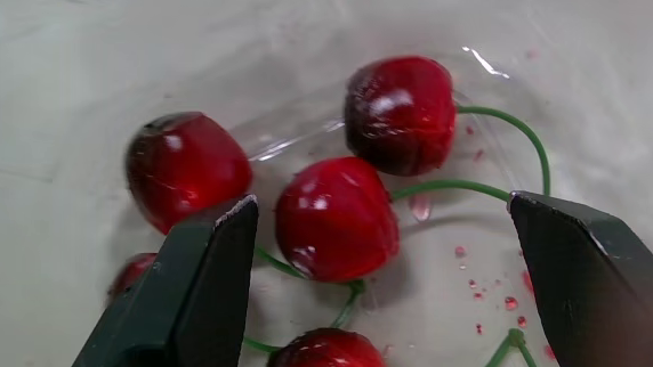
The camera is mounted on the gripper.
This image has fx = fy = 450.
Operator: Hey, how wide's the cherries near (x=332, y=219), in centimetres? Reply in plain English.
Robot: From the image, the width of the cherries near (x=332, y=219) is estimated at 3 centimetres.
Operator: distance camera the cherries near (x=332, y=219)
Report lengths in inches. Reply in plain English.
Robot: In camera coordinates, the cherries near (x=332, y=219) has a depth of 4 inches.
